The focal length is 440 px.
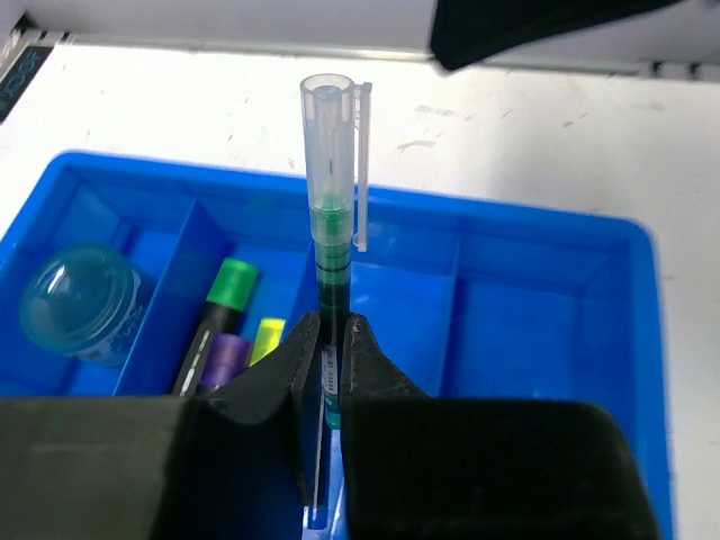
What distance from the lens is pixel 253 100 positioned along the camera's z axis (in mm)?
394

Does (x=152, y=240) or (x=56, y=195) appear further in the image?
(x=152, y=240)

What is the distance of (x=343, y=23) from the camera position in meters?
0.428

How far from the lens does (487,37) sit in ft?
0.456

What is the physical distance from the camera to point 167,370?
27.3 centimetres

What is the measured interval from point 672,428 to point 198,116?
419 mm

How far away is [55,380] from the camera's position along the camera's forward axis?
11.45 inches

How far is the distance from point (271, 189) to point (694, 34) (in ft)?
1.282

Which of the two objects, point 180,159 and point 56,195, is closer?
point 56,195

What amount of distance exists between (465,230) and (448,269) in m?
0.052

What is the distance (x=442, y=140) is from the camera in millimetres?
354

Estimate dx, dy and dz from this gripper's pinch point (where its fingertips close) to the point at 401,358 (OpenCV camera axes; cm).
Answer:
(3.7, 3.6, 13.1)

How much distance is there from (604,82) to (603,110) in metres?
0.031

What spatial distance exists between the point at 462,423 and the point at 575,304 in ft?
0.928

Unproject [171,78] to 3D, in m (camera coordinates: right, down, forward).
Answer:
(-0.171, -0.187, 0.417)

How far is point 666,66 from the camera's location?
0.380 meters

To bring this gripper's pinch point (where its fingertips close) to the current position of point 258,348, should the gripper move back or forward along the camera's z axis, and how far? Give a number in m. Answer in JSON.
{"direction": "forward", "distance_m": 0.127}

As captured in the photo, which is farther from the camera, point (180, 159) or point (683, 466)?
point (180, 159)

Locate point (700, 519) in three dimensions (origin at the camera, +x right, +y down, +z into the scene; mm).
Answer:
(185, 130, 233)

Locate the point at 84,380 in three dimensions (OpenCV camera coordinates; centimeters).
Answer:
(-18.1, 7.2, 29.7)

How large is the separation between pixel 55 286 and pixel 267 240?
0.129m

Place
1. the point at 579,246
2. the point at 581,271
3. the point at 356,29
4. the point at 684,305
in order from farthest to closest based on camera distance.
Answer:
the point at 356,29 → the point at 684,305 → the point at 581,271 → the point at 579,246

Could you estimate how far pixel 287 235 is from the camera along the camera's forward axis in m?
0.296

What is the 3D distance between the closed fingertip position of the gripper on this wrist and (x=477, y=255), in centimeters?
14.5

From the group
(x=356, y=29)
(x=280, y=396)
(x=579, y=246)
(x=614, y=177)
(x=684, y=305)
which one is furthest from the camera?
(x=356, y=29)

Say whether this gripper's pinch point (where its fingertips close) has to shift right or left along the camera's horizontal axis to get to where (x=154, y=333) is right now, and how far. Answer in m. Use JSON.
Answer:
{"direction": "left", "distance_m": 0.110}

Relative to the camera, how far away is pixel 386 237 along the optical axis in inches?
10.60
